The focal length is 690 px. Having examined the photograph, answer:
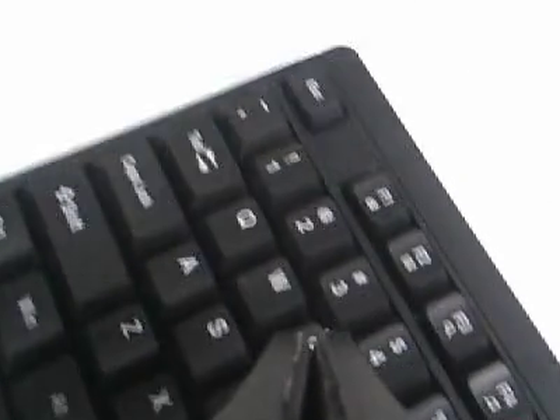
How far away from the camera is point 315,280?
17.8cm

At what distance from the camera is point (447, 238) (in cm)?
18.3

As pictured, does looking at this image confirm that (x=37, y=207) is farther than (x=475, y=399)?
Yes

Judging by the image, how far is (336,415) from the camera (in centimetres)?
8.6

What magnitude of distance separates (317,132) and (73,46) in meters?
0.092

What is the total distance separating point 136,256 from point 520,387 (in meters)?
0.101

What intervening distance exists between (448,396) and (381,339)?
2.1cm

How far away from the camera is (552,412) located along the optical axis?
164 mm

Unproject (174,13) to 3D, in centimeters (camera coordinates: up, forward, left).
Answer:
(6.8, 24.1, 3.6)

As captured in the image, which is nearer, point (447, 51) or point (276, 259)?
point (276, 259)

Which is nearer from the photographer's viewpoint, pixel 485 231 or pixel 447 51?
pixel 485 231

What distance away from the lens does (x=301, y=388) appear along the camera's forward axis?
0.094 metres

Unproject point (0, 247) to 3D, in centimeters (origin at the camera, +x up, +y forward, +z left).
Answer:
(-1.0, 18.1, 7.2)

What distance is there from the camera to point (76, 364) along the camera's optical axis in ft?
0.552

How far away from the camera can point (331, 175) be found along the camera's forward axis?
192 mm

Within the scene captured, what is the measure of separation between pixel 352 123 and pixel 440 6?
0.074 meters

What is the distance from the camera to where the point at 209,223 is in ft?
0.600

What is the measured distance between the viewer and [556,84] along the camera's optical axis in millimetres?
229

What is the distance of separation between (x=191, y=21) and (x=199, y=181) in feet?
0.253

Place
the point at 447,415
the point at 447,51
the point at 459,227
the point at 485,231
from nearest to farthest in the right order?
the point at 447,415 < the point at 459,227 < the point at 485,231 < the point at 447,51

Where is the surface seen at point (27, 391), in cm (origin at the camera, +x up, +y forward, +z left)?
(-4.3, 16.6, 6.0)

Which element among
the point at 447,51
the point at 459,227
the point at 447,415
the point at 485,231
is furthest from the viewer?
the point at 447,51

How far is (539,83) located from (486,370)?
10.9cm
